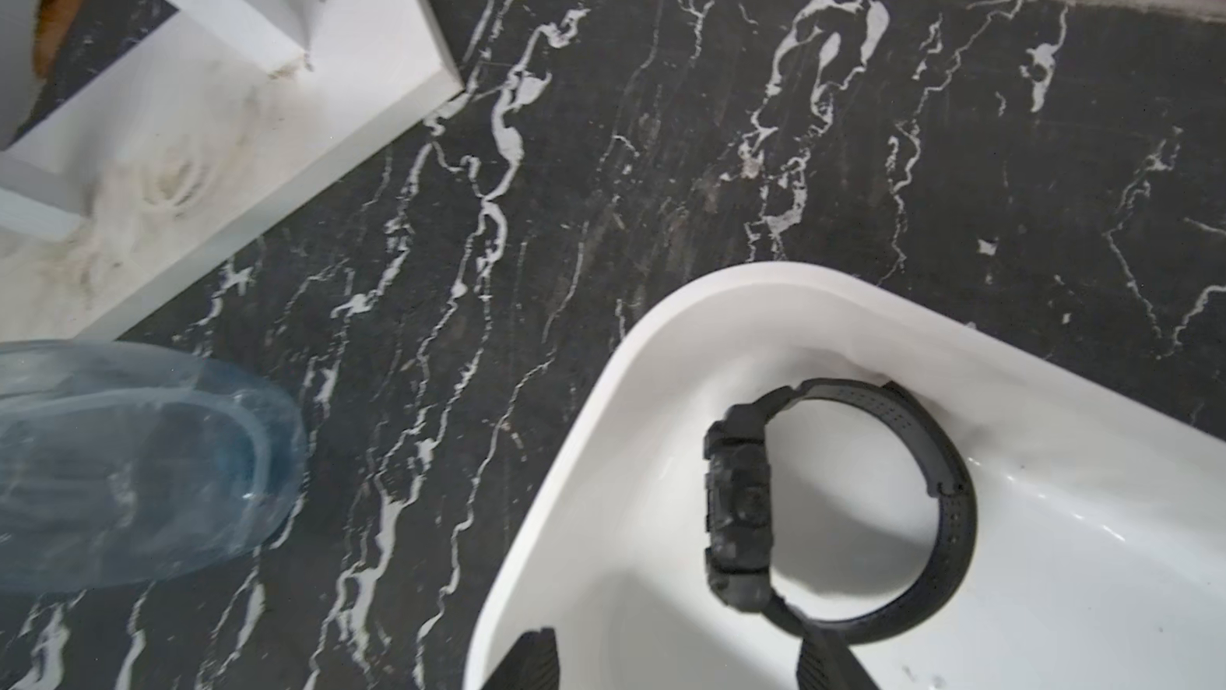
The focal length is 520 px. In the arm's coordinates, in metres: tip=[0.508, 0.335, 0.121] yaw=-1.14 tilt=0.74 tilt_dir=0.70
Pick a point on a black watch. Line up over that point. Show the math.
Black watch: at (740, 538)
Where the gripper would land: (727, 604)
Error right in the picture: about 0.004 m
Error up in the picture: about 0.017 m
Picture right, in the arm's axes = (cos(yaw), sin(yaw)) = (cos(-1.14), sin(-1.14)) = (0.418, -0.909)
Picture up, in the arm's axes = (-sin(yaw), cos(yaw)) = (0.909, 0.418)
Move = error right * picture right + error up * picture up = 0.004 * (0.418, -0.909) + 0.017 * (0.909, 0.418) = (0.017, 0.003) m
Target = tip + move = (0.508, 0.335) + (0.017, 0.003) = (0.525, 0.338) m
Distance to move = sqrt(0.017^2 + 0.003^2) = 0.017 m
Already lined up (within 0.02 m)? 0.017 < 0.02, so yes
